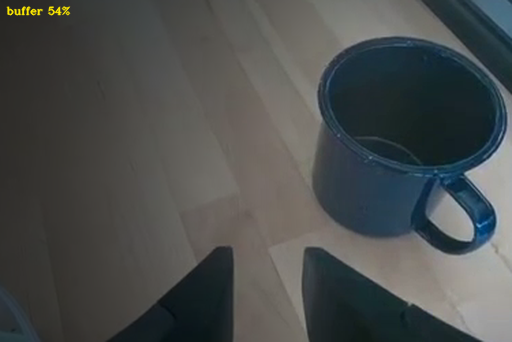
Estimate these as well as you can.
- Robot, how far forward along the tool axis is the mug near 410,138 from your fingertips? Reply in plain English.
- It's 21.8 cm.
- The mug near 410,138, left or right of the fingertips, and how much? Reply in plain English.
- Best guess: 12.0 cm to the right.
